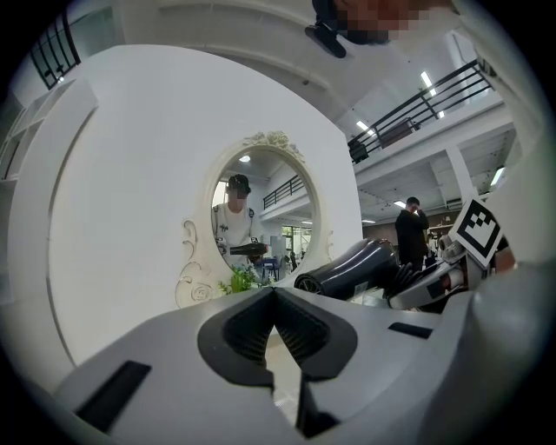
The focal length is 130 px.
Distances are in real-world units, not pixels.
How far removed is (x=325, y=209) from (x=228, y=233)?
0.443 meters

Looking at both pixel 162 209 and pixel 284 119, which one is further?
pixel 284 119

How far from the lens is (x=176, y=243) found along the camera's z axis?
0.337 meters

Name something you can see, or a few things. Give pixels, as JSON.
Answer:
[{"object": "oval mirror", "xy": [261, 209]}, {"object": "dryer", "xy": [356, 265]}]

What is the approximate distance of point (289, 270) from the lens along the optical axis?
511 millimetres

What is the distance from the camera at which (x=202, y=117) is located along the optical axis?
0.418 m

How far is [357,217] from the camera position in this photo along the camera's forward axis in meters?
0.778

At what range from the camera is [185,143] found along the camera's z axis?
0.378 m

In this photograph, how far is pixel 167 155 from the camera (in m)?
0.346

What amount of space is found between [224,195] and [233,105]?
0.480 m

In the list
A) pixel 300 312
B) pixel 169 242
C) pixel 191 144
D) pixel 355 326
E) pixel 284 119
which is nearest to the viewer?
pixel 355 326

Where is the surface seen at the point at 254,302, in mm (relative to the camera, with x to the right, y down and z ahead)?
(-15, 55, 81)

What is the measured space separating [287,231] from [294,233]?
1.24 inches

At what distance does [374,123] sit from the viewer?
2147mm

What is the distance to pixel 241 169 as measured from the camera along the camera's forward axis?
479mm

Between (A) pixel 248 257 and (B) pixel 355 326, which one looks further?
(A) pixel 248 257

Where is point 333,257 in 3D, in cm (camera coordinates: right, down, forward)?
(28.0, 17.1, 59.8)

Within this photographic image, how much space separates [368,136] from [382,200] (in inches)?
83.25
